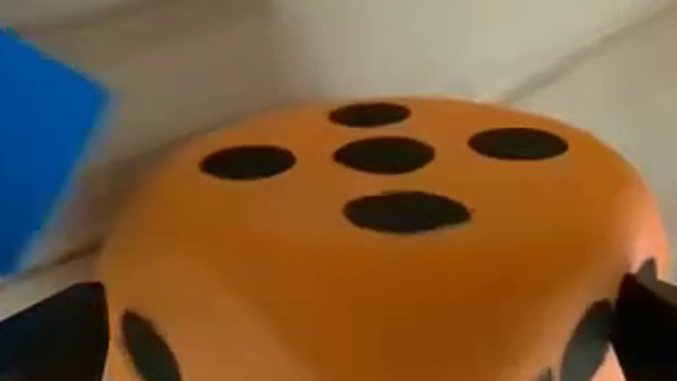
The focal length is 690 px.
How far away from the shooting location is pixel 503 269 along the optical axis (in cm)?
8.8

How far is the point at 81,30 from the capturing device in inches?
4.85

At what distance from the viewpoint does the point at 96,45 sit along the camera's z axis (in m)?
0.126

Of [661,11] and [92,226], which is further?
[661,11]

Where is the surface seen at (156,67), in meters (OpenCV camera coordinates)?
(-0.036, -0.024, 0.134)

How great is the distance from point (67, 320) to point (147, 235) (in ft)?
0.066

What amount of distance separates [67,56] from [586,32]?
0.557ft

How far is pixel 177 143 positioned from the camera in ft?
0.466

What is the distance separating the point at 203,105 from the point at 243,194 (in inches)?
1.70

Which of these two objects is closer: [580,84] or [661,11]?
[580,84]

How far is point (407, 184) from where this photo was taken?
108 millimetres

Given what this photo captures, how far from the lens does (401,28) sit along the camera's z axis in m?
0.175

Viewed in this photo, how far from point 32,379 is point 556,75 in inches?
7.45

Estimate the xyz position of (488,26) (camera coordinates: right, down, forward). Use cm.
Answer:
(4.2, -4.6, 19.7)

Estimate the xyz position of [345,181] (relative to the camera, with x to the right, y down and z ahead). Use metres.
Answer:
(0.001, -0.001, 0.110)

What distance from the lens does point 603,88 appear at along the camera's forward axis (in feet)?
0.808

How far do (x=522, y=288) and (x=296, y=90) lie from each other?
0.086 meters

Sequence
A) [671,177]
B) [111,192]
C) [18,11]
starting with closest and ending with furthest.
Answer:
[18,11] → [111,192] → [671,177]

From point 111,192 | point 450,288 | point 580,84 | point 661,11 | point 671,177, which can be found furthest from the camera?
point 671,177

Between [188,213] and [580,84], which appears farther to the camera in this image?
[580,84]

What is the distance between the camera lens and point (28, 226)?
0.094 metres

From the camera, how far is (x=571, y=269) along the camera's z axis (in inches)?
3.66

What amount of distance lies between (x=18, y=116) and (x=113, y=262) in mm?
33
